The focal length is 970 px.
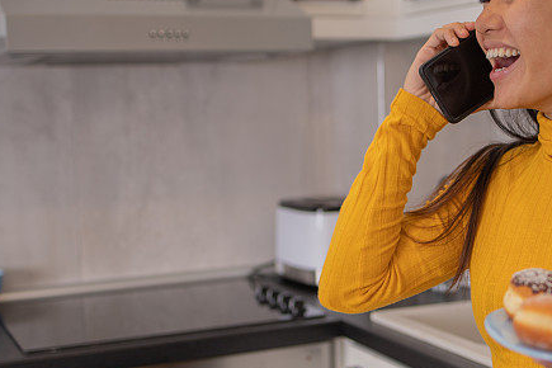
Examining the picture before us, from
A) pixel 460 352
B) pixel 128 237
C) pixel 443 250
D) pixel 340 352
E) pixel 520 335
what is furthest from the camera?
pixel 128 237

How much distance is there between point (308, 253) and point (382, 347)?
1.63 feet

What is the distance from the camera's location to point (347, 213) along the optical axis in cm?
116

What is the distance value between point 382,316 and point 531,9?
0.97 meters

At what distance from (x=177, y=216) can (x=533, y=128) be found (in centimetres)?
134

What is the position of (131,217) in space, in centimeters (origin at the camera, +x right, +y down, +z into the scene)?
(-35, 8, 238)

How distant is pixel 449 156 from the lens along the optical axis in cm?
232

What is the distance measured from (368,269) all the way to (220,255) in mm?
1334

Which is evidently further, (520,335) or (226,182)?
(226,182)

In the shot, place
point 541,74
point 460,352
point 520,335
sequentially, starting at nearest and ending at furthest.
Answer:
point 520,335
point 541,74
point 460,352

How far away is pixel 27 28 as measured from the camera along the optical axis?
5.93ft

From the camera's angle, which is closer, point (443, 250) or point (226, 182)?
point (443, 250)

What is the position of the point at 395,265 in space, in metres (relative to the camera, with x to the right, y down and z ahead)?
(0.15, 0.10, 1.19)

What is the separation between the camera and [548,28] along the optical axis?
0.99 metres

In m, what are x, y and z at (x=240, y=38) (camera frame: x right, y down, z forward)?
(-0.07, -0.29, 1.95)

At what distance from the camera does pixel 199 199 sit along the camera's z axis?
244cm

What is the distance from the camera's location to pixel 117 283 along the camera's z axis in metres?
2.36

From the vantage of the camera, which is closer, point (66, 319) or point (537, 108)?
point (537, 108)

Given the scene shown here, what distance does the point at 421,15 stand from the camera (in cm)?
210

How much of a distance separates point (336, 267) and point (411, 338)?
0.61 meters

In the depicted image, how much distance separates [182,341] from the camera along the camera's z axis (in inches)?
70.9

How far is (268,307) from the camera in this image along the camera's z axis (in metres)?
2.06

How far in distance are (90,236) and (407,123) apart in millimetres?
1349
